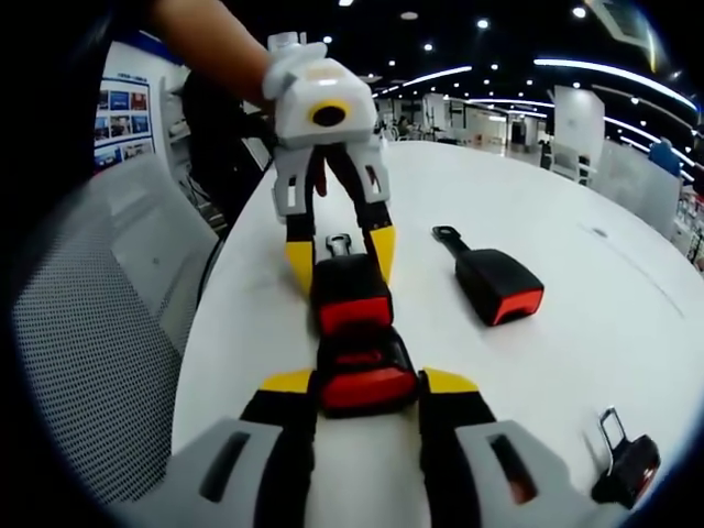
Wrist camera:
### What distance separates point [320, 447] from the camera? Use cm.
Its depth is about 9.3 cm.

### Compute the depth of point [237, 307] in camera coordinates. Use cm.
Depth: 18.4 cm.

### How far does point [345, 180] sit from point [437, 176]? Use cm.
About 40.4 cm, straight-line.

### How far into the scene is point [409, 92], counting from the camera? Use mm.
Approximately 4545 mm.

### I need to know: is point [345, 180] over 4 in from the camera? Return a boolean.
True

